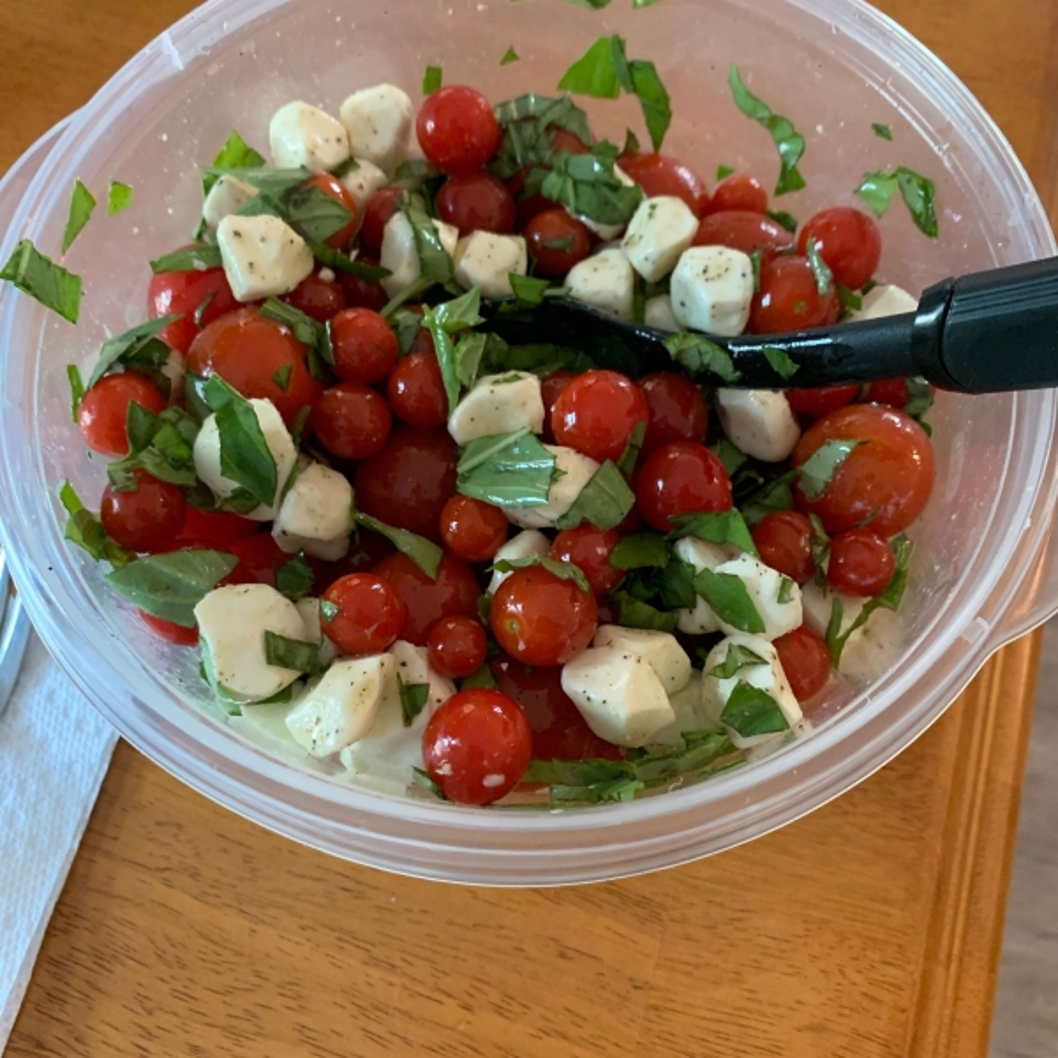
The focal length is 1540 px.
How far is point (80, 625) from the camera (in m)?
0.324
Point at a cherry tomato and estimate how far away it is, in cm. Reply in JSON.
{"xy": [871, 469], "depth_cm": 34.0}
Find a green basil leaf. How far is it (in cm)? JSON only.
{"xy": [171, 582], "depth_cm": 32.7}
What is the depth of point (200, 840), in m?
0.344
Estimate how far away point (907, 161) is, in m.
0.386
